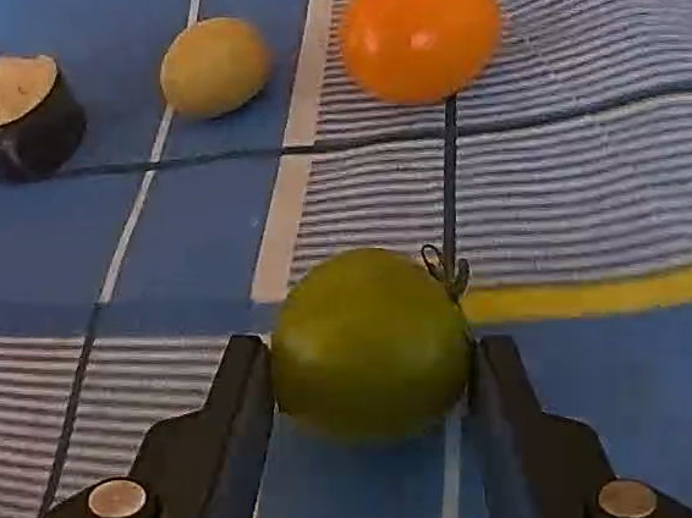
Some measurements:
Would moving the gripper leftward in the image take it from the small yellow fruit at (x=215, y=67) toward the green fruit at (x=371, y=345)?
no
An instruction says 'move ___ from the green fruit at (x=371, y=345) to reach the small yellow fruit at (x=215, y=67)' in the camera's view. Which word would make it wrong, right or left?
right
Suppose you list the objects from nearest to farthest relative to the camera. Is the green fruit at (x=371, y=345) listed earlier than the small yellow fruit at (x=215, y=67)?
yes
